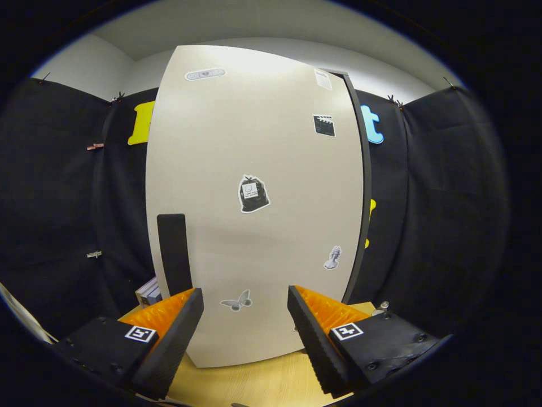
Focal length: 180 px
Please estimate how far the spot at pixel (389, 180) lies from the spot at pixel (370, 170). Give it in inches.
Around 28.0 inches.
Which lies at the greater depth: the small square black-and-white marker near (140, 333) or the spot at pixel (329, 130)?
The spot at pixel (329, 130).
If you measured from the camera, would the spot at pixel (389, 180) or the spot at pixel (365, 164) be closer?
The spot at pixel (365, 164).
